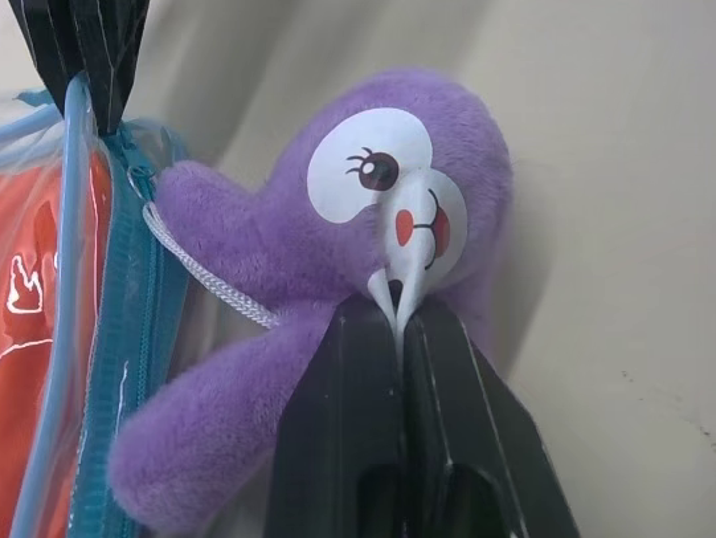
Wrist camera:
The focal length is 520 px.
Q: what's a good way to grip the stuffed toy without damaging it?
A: squeeze gently around its soft body
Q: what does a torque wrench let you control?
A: it lets you control how tightly a bolt or nut gets turned.
Q: What is the distance between the camera and the purple plush bunny @ (351,286)? (Unit: millimeters)
A: 96 millimeters.
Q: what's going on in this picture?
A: black gripper jaws are pinching the face of a purple plush toy on a pale surface, next to a clear pouch with blue trim and something orange-red inside.
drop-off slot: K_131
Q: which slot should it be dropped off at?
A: K_131
Q: Order pixel (204,8) and pixel (3,313) by distance to the camera: which is closest?
A: Pixel (3,313).
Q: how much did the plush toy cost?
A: can't tell from the photo
